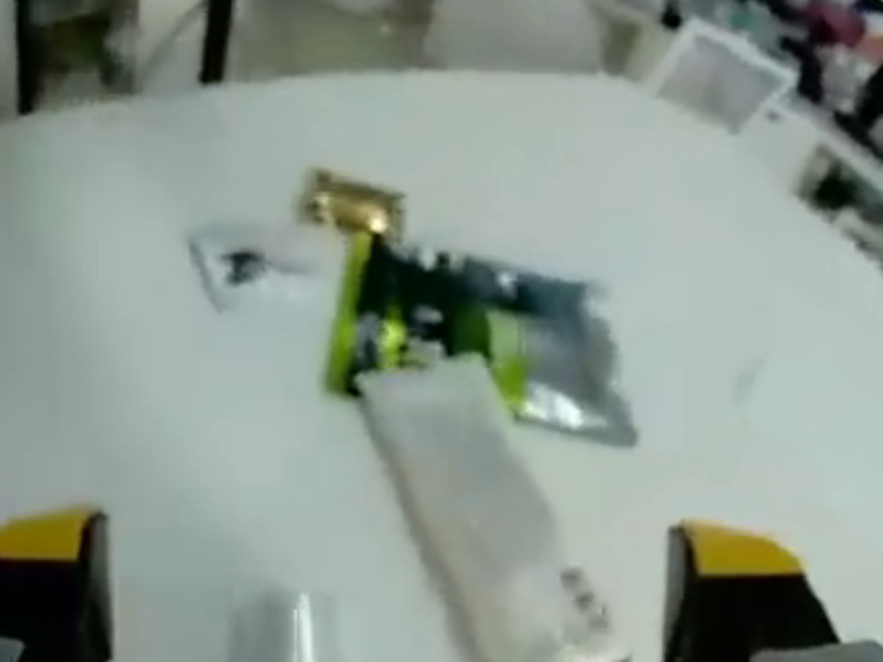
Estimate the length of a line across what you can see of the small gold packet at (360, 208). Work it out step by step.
Actual size ≈ 6.1 cm
Edges: (306, 192), (399, 220)
Apparent size = sqrt((399 - 306)^2 + (220 - 192)^2) = 97 px
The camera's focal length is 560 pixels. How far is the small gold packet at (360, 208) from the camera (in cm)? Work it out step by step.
Distance from the camera = focal length * actual size / apparent size = 560 * 6.1 / 97 = 35.2 cm
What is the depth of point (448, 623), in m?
0.17
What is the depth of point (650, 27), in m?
2.08
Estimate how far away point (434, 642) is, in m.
0.16
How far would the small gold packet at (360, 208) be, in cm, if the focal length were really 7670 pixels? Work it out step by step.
Distance from the camera = focal length * actual size / apparent size = 7670 * 6.1 / 97 = 482.3 cm
